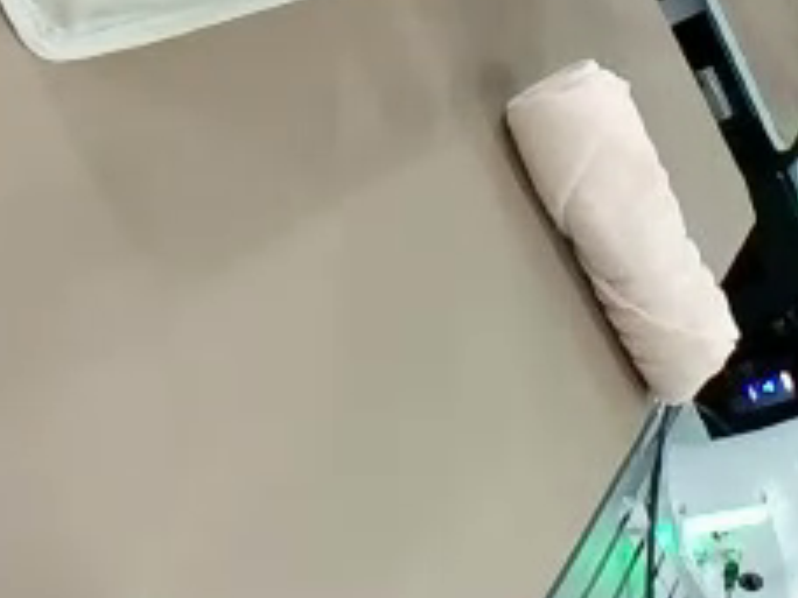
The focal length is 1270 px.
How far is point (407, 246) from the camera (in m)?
0.62
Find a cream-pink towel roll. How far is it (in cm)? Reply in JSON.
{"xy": [617, 218], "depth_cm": 75.6}
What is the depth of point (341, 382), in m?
0.52
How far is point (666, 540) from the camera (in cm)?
109.8
